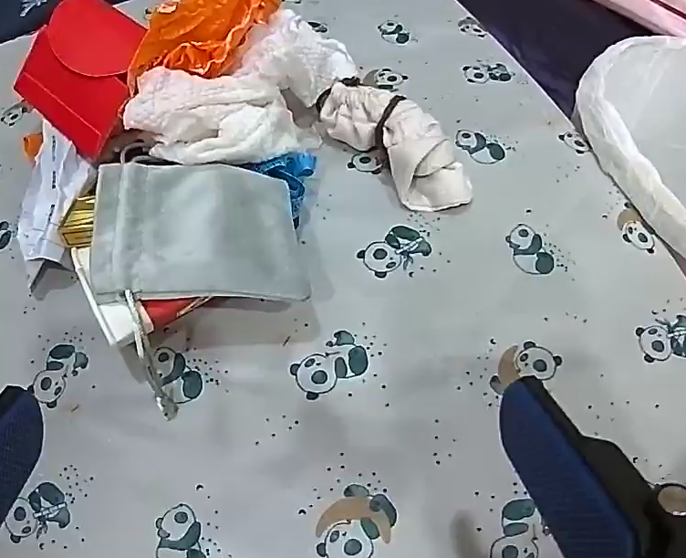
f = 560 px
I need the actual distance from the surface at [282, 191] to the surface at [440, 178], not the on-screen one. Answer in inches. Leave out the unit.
3.4

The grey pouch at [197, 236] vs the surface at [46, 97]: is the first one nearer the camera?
yes

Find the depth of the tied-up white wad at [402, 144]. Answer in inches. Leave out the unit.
11.5

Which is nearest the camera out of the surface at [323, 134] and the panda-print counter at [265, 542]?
panda-print counter at [265, 542]

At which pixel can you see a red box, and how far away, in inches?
[78, 76], 10.7 inches

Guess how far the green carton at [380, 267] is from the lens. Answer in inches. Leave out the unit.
not in view

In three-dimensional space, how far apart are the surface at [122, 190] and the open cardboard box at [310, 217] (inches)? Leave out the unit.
not in this picture

